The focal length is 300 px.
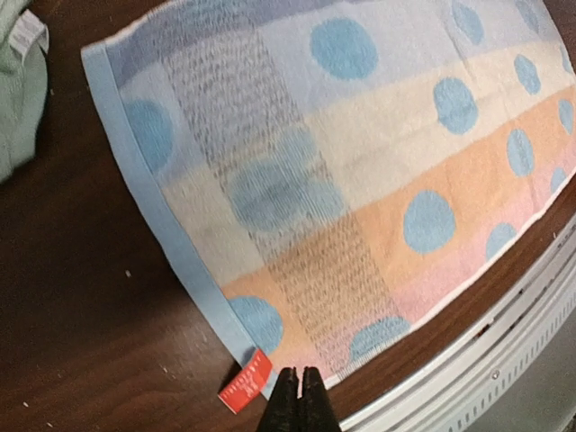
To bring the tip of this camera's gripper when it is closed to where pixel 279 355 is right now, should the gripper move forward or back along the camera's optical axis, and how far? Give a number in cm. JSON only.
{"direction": "forward", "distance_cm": 8.1}

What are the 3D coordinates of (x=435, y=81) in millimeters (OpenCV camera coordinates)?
(101, -103, 186)

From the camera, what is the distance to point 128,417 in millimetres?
153

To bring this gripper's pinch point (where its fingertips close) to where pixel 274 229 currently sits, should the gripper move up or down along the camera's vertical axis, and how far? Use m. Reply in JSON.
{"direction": "up", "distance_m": 0.050}

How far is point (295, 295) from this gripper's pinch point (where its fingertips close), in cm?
8.1

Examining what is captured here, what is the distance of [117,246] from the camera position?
0.145m

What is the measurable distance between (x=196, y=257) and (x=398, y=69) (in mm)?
174

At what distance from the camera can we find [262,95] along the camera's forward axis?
0.157 meters

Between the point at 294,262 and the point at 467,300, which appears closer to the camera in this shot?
the point at 294,262

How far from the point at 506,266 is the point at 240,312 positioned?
0.749 feet

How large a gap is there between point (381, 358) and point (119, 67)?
9.87 inches

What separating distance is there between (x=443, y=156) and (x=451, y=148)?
0.010 m

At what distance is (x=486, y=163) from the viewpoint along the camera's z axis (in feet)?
0.672

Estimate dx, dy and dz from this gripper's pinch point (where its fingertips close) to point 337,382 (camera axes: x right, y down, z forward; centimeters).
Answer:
(2.8, 5.6, 9.6)

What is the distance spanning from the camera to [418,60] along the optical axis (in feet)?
0.593

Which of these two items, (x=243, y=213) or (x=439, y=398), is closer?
(x=243, y=213)

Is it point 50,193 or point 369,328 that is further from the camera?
point 369,328

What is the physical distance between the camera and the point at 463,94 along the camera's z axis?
0.194 m

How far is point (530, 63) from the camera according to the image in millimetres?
219

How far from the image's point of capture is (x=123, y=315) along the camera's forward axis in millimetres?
148

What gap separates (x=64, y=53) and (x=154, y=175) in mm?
100

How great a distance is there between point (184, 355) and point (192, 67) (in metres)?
0.164

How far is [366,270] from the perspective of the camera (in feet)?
0.607

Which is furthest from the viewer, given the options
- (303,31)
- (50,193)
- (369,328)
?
(369,328)

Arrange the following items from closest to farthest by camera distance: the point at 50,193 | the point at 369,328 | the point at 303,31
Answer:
the point at 50,193 → the point at 303,31 → the point at 369,328

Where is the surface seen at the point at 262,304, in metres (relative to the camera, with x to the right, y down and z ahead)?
(-0.019, 0.045, 0.169)

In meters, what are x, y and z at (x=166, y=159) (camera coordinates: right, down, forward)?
(-0.068, -0.034, 0.148)
